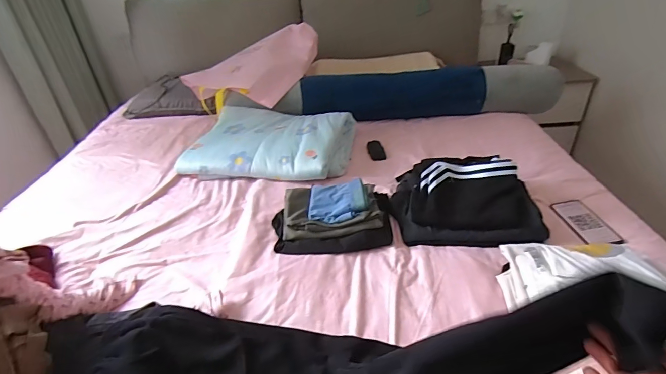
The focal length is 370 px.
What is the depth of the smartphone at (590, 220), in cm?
88.3
